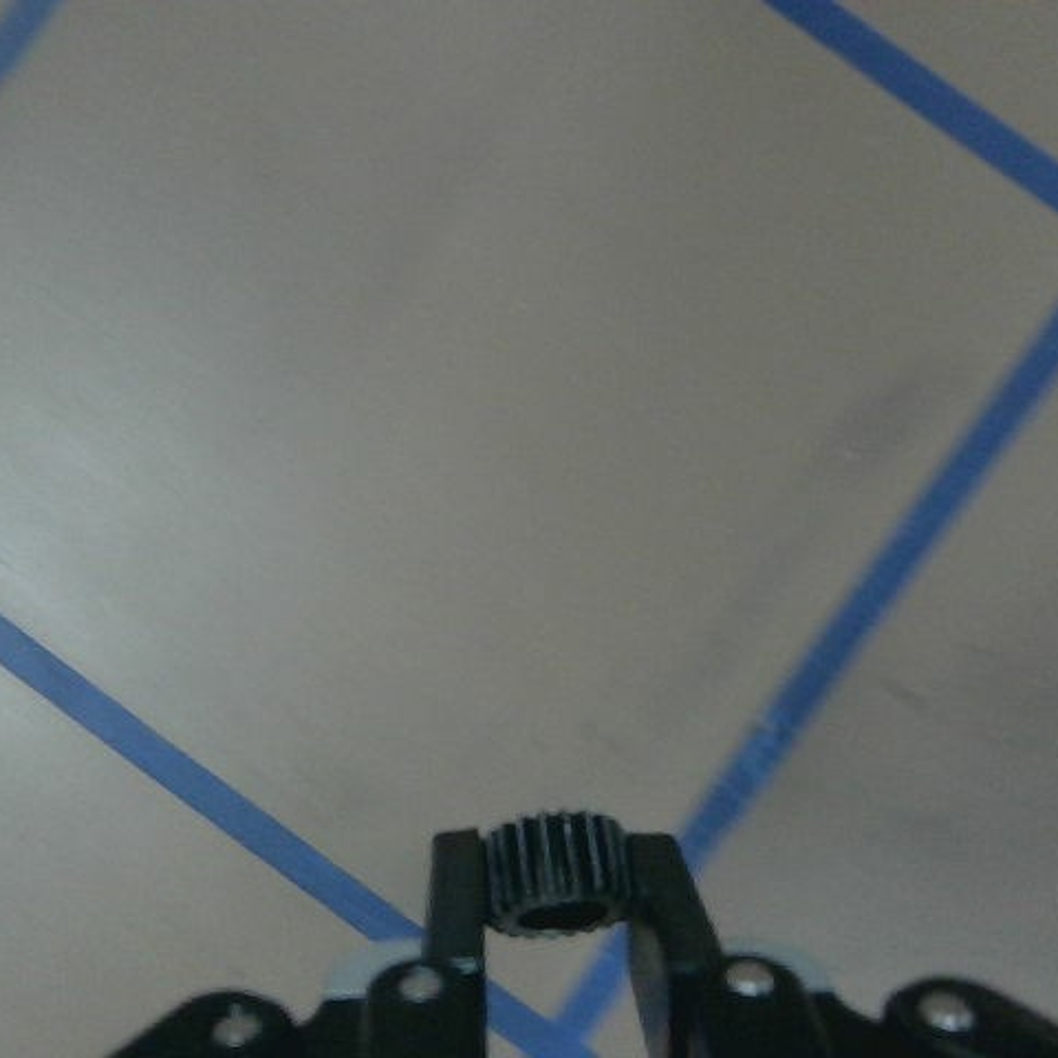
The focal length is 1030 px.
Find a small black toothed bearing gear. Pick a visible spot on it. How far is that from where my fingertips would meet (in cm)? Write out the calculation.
Where the fingertips would meet: at (553, 898), depth ≈ 16.0 cm
Small black toothed bearing gear: at (558, 880), depth ≈ 14.0 cm
Ahead = object depth - fingertip depth = 14.0 - 16.0 = -2.0 cm
Right of the fingertips ≈ -0.1 cm
Down from the fingertips ≈ -1.0 cm
Distance = √(ahead² + right² + down²) = √((-2.0)² + (-0.1)² + (-1.0)²) = 2.2 cm
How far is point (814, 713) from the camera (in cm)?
24.4
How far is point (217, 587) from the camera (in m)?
0.249
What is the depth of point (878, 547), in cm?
24.2
